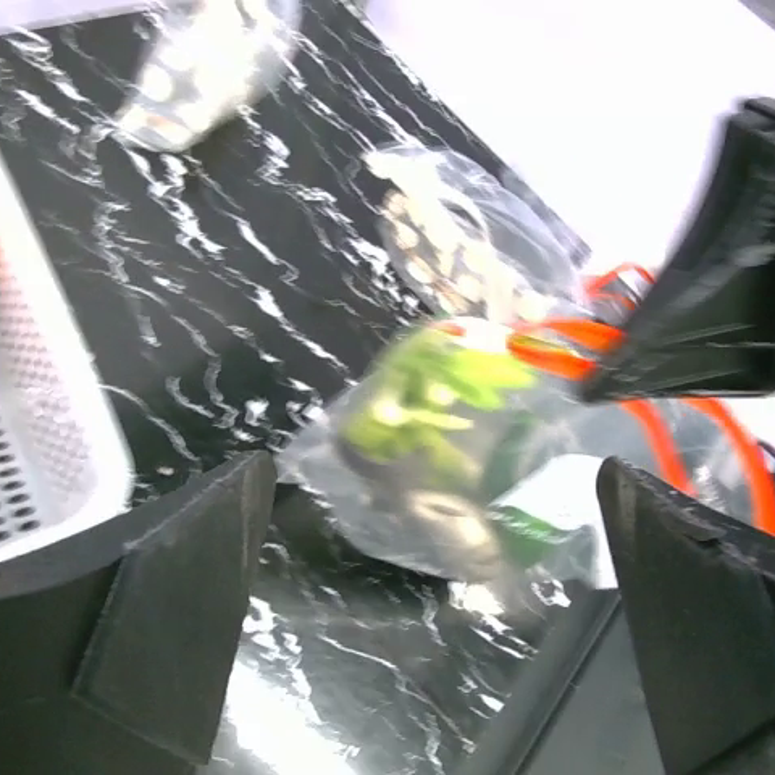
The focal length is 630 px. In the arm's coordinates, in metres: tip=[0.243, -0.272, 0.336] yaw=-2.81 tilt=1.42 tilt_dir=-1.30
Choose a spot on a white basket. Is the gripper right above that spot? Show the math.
White basket: pixel (41, 469)
Going straight down, the gripper lands at: (235, 660)
Offset right in the picture ≈ -0.139 m
Offset up in the picture ≈ 0.100 m
Picture right, in the arm's axes = (cos(yaw), sin(yaw)) = (cos(-2.81), sin(-2.81)) = (-0.946, -0.326)
Picture up, in the arm's axes = (-sin(yaw), cos(yaw)) = (0.326, -0.946)
Move = offset right * picture right + offset up * picture up = -0.139 * (-0.946, -0.326) + 0.100 * (0.326, -0.946) = (0.164, -0.049) m
Target = tip + move = (0.243, -0.272) + (0.164, -0.049) = (0.407, -0.321) m
Distance to move = sqrt(0.164^2 + (-0.049)^2) = 0.171 m
Lined up (within 0.02 m)? 0.171 >= 0.02, so no
